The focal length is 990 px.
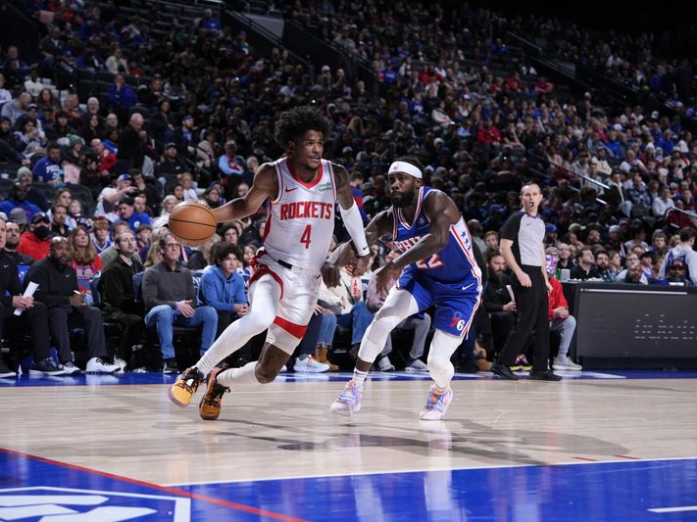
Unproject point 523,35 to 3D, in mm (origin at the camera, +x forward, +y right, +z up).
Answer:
(29993, 5333, 6853)

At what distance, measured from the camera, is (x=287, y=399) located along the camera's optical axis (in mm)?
7994

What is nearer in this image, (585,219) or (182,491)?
(182,491)

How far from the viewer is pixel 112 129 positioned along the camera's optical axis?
49.0 feet

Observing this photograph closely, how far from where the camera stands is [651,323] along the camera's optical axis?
13081 millimetres

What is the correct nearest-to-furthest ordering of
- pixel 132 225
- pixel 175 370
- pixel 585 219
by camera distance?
1. pixel 175 370
2. pixel 132 225
3. pixel 585 219

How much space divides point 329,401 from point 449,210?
6.75ft

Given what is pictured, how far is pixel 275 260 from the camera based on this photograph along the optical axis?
20.2 feet

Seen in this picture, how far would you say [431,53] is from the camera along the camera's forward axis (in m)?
25.4

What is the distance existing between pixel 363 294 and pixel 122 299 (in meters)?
3.12

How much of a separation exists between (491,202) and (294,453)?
13.1 m

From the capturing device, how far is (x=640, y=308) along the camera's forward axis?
42.4 ft

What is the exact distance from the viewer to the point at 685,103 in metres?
28.6

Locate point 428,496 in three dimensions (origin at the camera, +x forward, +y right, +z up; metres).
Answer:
(4.00, 0.33, -0.95)

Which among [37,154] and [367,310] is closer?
[367,310]

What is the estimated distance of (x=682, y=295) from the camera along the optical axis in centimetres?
1325

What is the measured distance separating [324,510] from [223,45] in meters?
17.8

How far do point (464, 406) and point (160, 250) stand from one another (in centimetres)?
414

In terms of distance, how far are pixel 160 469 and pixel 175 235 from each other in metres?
2.02

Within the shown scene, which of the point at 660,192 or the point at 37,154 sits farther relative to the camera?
the point at 660,192

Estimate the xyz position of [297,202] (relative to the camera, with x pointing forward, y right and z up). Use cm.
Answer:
(608, -31, 36)

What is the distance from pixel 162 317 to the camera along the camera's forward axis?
32.6 feet

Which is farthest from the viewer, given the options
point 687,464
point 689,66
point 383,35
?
point 689,66
